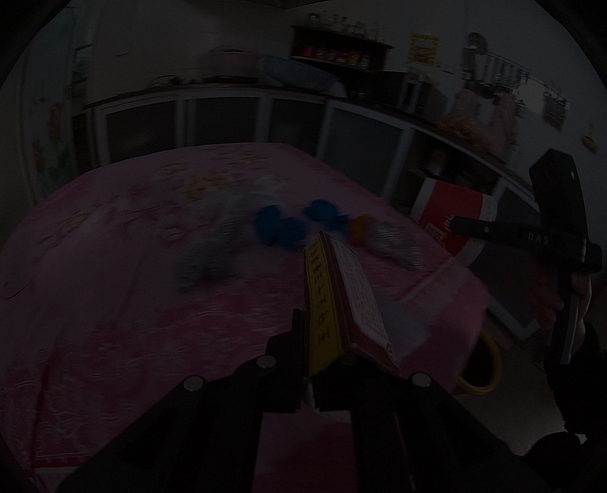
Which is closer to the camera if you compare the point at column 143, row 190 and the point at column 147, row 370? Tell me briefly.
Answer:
The point at column 147, row 370 sits closer.
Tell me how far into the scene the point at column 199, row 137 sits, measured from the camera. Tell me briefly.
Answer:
The point at column 199, row 137 sits about 39.6 inches away.
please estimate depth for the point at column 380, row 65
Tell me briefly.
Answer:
Depth: 52.7 inches.
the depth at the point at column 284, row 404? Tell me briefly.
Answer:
Around 2.5 inches.
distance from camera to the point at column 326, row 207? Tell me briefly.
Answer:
It's about 14.0 inches away.
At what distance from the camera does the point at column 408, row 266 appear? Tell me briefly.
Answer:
It's roughly 12.5 inches from the lens.
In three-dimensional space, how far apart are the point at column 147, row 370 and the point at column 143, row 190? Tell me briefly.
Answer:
Just about 13.4 inches.
